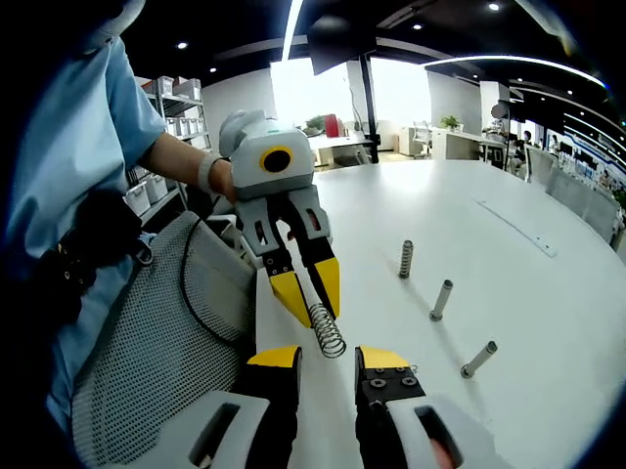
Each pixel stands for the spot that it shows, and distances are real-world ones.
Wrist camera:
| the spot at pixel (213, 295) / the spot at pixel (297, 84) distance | 442.7 centimetres. |
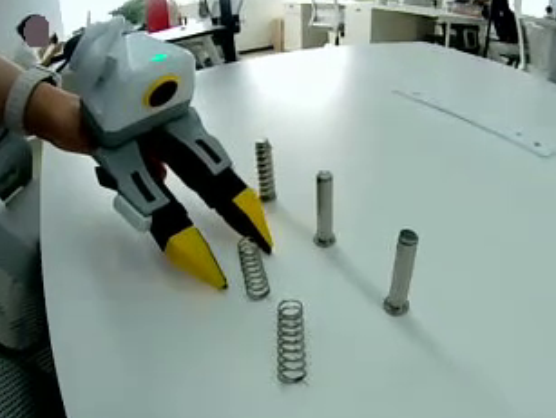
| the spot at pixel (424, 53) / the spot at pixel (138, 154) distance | 96.0 centimetres. |
